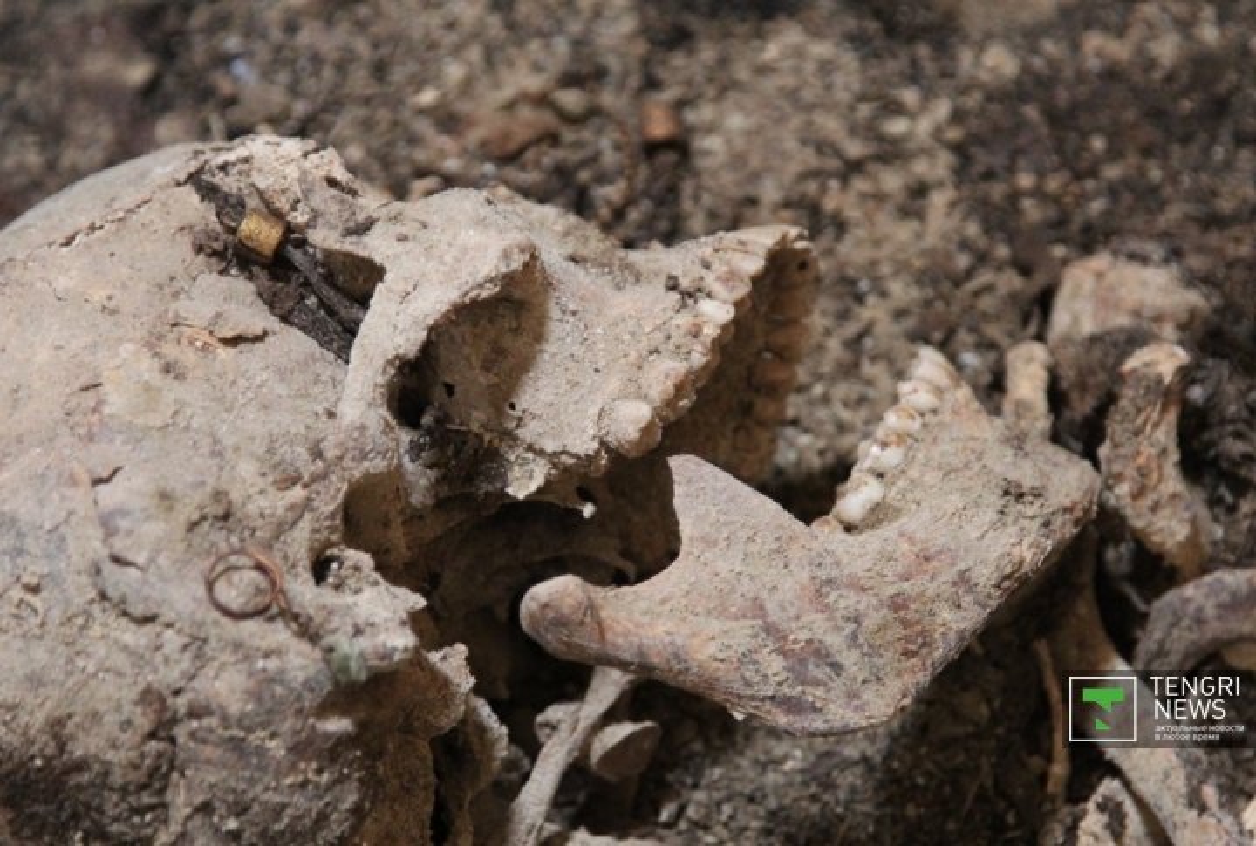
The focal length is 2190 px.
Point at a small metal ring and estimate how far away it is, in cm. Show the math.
Position in the image: (253, 566)
Edges: (206, 573), (283, 592)
Size in pixels = sqrt((283 - 206)^2 + (592 - 573)^2) = 79 px
Real size: about 1.5 cm
Depth = focal length * real size / size in pixels = 2190 * 1.5 / 79 = 41.6 cm
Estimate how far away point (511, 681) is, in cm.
52.8
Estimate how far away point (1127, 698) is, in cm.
52.6
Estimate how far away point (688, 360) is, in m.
0.46
